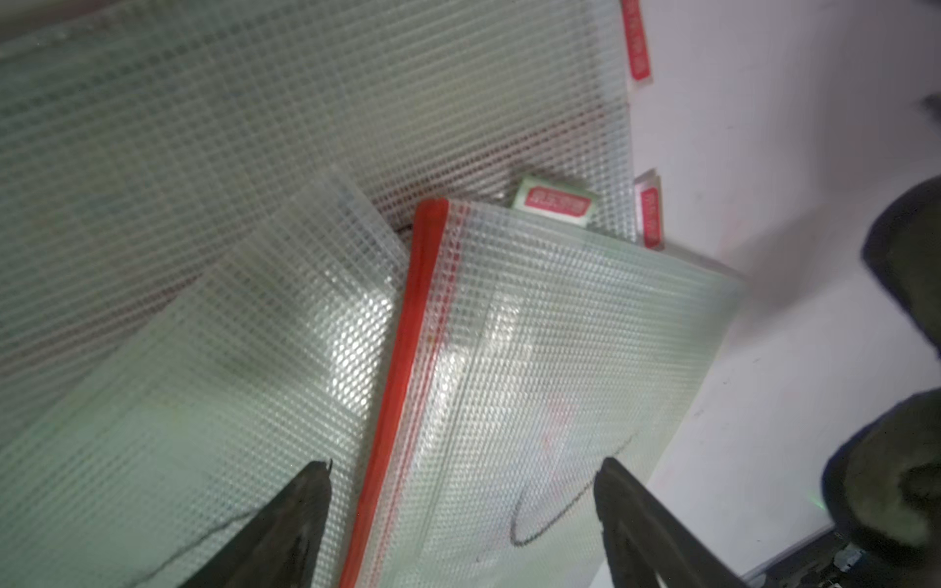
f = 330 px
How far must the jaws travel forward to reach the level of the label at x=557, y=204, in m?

0.06 m forward.

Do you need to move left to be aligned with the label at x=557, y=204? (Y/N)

N.

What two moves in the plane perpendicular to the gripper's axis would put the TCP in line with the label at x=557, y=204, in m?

0.03 m right / 0.06 m up.

